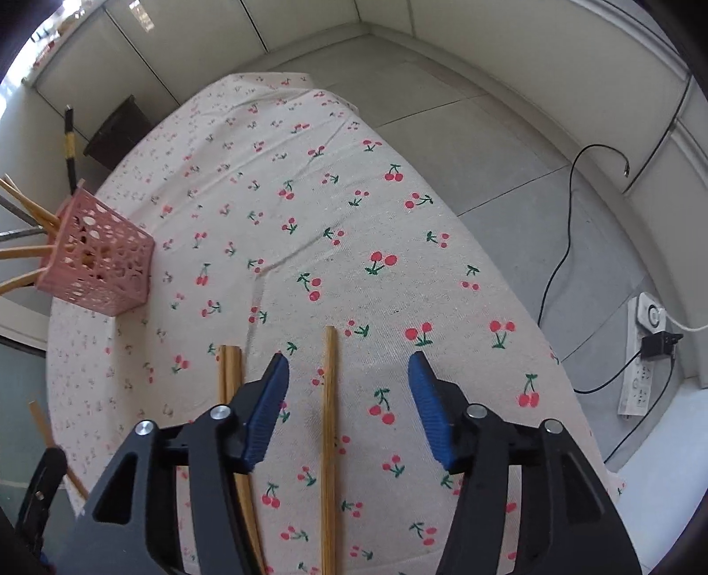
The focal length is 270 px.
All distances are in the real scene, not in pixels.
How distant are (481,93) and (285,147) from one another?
0.665 metres

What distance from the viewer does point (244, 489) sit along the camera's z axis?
0.396 ft

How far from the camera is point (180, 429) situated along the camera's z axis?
7.0 centimetres

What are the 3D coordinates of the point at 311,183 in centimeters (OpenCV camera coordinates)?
(-2.7, -7.7, 18.1)

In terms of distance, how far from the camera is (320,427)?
0.129 meters

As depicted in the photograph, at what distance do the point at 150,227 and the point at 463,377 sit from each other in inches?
11.69

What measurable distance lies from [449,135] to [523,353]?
54.7cm

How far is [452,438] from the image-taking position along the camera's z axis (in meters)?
0.068

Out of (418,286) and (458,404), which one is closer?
(458,404)

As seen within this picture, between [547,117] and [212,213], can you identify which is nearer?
[212,213]

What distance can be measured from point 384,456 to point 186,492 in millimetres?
150

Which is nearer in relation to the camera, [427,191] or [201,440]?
[201,440]

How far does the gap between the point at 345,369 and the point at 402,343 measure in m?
0.032

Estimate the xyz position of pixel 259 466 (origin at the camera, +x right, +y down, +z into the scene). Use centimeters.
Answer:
(-5.2, 10.1, 12.9)

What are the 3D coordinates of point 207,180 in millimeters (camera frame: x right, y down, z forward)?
(-133, -105, 215)

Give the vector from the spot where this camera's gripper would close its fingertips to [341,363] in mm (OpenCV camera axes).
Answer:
(-5, 0, 9)

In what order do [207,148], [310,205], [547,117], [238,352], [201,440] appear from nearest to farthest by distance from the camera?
[201,440], [238,352], [310,205], [207,148], [547,117]

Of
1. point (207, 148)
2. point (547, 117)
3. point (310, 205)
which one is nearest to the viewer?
point (310, 205)

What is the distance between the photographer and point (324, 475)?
0.119 m

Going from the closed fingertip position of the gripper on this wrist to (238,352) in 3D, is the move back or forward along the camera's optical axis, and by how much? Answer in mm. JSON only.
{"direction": "forward", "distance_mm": 22}

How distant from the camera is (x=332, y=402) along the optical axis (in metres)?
0.132

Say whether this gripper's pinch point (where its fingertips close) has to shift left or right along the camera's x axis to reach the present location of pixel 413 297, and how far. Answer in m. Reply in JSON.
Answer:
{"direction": "right", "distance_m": 0.032}

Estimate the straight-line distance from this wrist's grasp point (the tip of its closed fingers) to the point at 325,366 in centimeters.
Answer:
1.7

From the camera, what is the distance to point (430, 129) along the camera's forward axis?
509 mm

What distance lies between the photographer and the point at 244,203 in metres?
0.191

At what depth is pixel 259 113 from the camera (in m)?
0.236

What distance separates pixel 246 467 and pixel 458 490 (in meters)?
0.106
